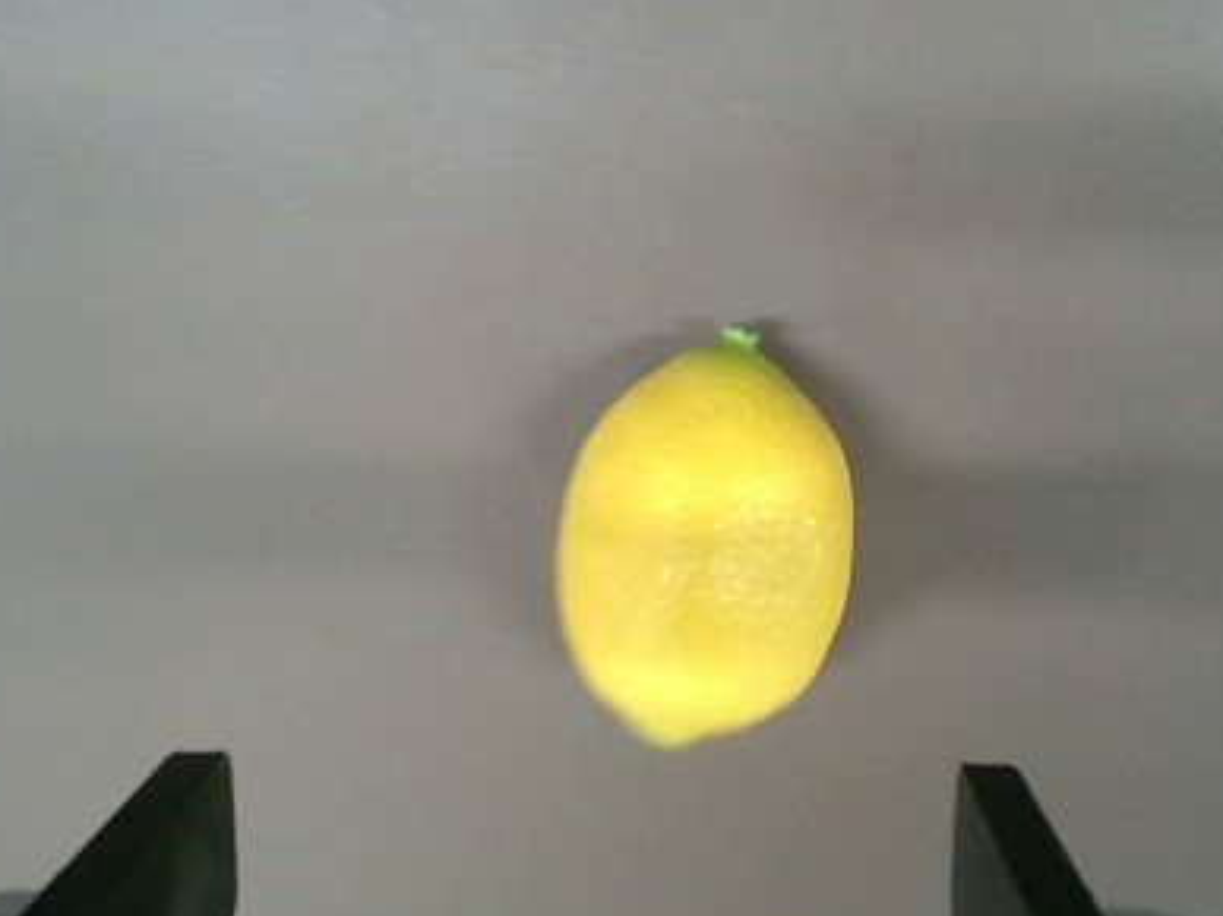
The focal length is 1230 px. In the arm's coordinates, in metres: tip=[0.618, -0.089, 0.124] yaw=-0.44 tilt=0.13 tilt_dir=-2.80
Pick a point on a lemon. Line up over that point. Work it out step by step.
Lemon: at (709, 491)
Spot straight below the gripper: (655, 612)
Gap right in the image ≈ 0.010 m
Gap up in the image ≈ 0.025 m
Image right, in the arm's axes = (cos(yaw), sin(yaw)) = (cos(-0.44), sin(-0.44)) = (0.905, -0.426)
Image up, in the arm's axes = (-sin(yaw), cos(yaw)) = (0.426, 0.905)
Move = gap right * image right + gap up * image up = 0.010 * (0.905, -0.426) + 0.025 * (0.426, 0.905) = (0.020, 0.018) m
Target = tip + move = (0.618, -0.089) + (0.020, 0.018) = (0.638, -0.071) m
Distance to move = sqrt(0.020^2 + 0.018^2) = 0.027 m
Lined up already (within 0.02 m)? 0.027 >= 0.02, so no
